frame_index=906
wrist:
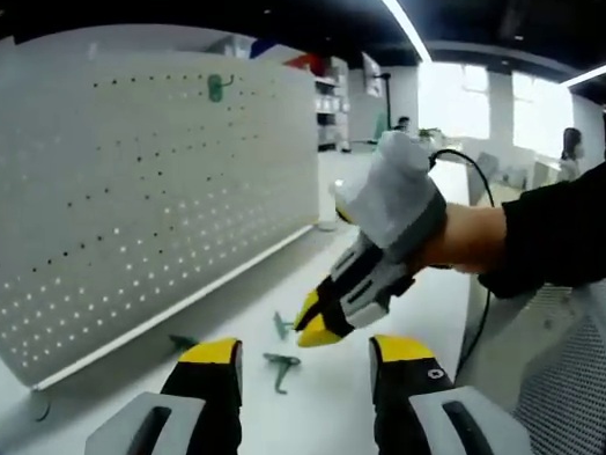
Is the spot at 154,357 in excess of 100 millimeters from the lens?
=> Yes
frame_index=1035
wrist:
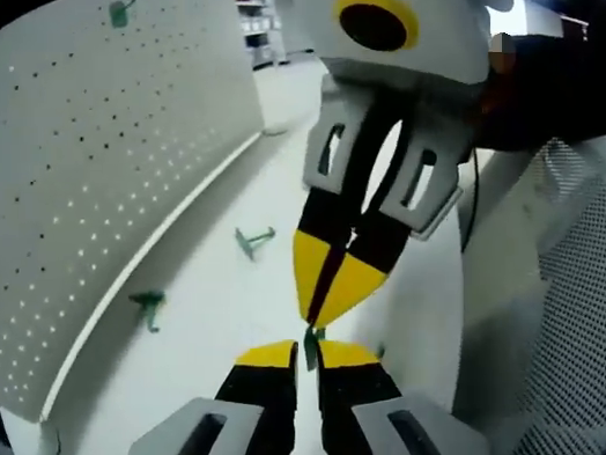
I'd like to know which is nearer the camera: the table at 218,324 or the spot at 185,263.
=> The table at 218,324
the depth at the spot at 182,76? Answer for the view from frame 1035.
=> 286 millimeters
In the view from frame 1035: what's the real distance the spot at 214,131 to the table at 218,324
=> 320 millimeters
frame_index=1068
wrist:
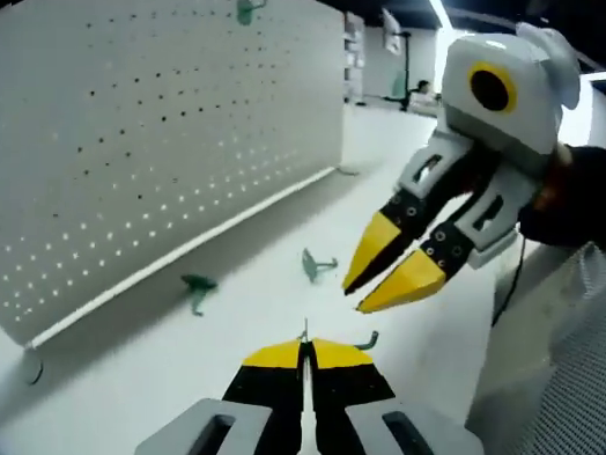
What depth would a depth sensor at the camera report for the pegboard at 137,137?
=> 207 millimeters
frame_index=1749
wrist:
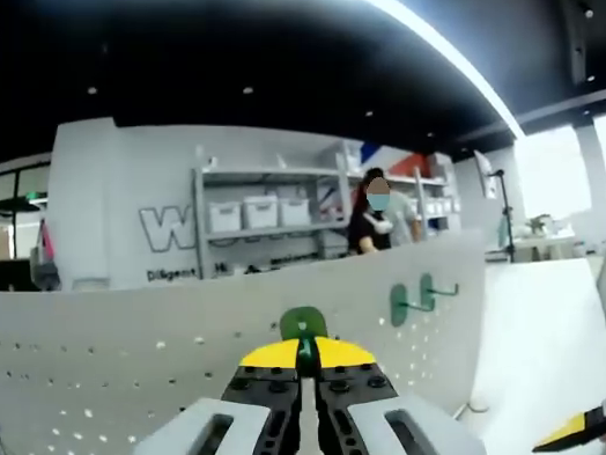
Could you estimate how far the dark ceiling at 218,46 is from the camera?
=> 1577 millimeters
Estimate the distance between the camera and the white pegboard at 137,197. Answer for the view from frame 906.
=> 255 millimeters
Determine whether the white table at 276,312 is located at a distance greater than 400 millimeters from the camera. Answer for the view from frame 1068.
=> No
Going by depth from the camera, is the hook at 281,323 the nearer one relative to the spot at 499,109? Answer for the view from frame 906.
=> Yes
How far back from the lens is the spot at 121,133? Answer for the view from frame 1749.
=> 2027 millimeters
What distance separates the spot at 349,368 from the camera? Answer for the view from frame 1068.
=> 74 millimeters
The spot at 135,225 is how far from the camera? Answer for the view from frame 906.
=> 261 millimeters
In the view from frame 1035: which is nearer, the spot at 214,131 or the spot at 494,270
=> The spot at 494,270
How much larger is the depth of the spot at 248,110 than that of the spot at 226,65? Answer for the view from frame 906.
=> 61 millimeters
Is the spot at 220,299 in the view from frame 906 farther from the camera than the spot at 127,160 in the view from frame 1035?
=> Yes
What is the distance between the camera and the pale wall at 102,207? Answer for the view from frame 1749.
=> 1886 millimeters
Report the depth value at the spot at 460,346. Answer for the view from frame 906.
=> 237 millimeters
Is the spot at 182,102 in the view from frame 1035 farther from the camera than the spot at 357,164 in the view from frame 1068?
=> No
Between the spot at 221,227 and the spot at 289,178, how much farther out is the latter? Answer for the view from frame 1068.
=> 86 millimeters
